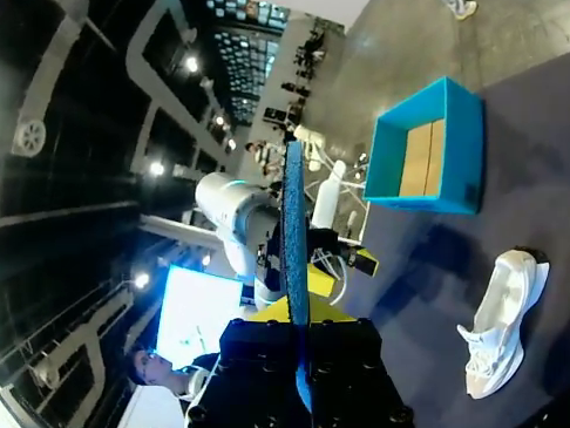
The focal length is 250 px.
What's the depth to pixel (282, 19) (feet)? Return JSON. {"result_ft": 17.4}
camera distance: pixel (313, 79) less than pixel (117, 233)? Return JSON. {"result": false}
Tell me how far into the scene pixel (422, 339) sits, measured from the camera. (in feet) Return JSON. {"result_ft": 1.7}
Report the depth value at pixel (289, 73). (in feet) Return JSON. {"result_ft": 22.0}
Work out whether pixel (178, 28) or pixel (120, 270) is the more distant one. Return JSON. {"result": "pixel (120, 270)"}
